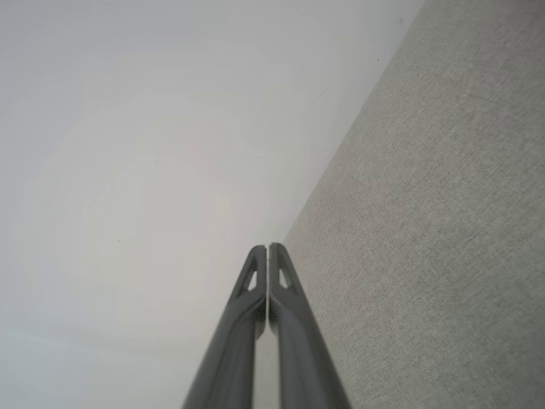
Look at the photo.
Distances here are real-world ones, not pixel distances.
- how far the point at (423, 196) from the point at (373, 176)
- 2.8 inches or so.
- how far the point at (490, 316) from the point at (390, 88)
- 9.6 inches or so.
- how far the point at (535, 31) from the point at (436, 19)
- 5.1 inches or so.
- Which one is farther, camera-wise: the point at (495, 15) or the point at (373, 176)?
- The point at (373, 176) is deeper.
